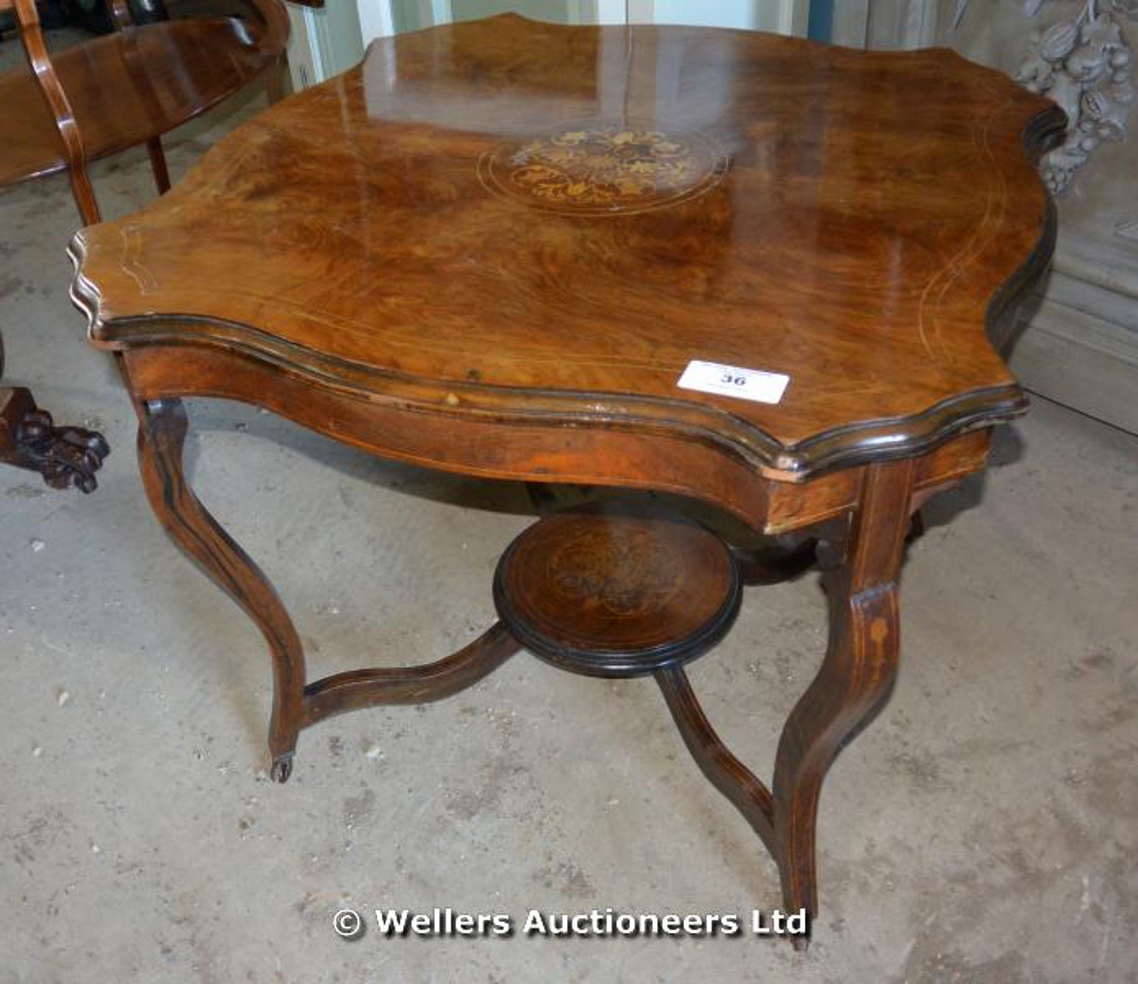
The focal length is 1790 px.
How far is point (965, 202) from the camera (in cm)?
184.0
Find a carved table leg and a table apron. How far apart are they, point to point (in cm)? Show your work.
Carved table leg: at (830, 691), depth ≈ 171.7 cm
Table apron: at (530, 445), depth ≈ 161.1 cm
Difference in the image plane ≈ 36.9 cm
Depth difference = 171.7 - 161.1 = 10.6 cm
Total distance = √(difference in the image plane² + depth difference²) = √(36.9² + 10.6²) = 38.4 cm
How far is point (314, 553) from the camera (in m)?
2.540
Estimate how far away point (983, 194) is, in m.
1.855
